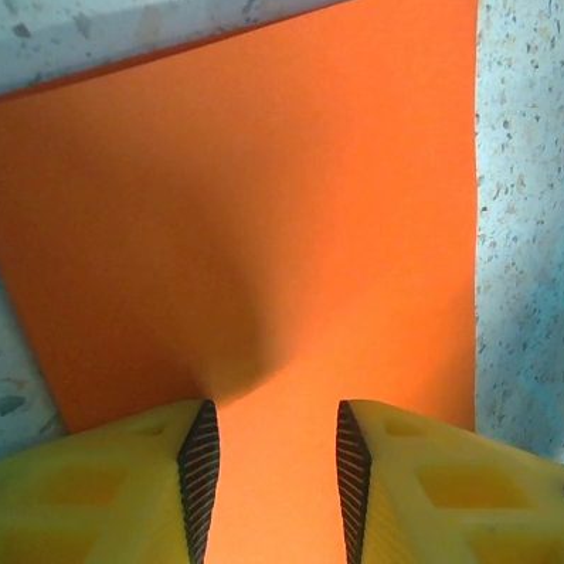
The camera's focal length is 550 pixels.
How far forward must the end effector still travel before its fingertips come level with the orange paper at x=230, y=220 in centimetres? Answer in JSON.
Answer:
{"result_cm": 1.0}
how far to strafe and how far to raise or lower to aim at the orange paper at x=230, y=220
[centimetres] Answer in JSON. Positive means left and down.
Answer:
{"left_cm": 0.7, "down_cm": -3.4}
